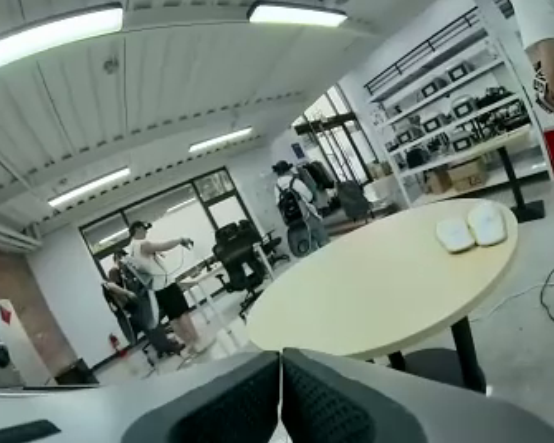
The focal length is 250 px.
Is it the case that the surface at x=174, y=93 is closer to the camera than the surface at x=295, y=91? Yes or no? Yes.
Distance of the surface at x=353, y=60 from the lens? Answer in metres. ~3.78 meters.
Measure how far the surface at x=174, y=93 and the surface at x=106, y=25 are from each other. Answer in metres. ~1.78 meters.
